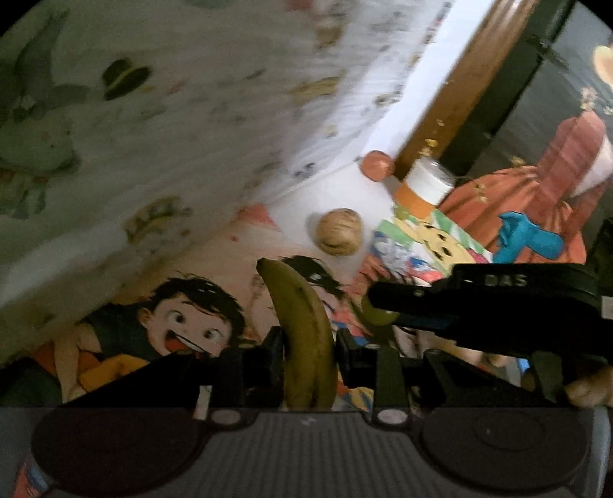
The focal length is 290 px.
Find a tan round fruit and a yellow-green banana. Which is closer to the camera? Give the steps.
Tan round fruit: pixel (339, 231), depth ≈ 29.4 cm
Yellow-green banana: pixel (303, 330), depth ≈ 12.5 cm
Compare the depths: 12.5 < 29.4
Answer: yellow-green banana
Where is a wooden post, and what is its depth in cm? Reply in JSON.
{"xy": [460, 84], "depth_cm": 42.3}
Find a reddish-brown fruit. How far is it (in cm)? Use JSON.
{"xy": [377, 165], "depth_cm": 51.6}
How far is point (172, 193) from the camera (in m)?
0.127
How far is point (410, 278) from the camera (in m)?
0.366
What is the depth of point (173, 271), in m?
0.207
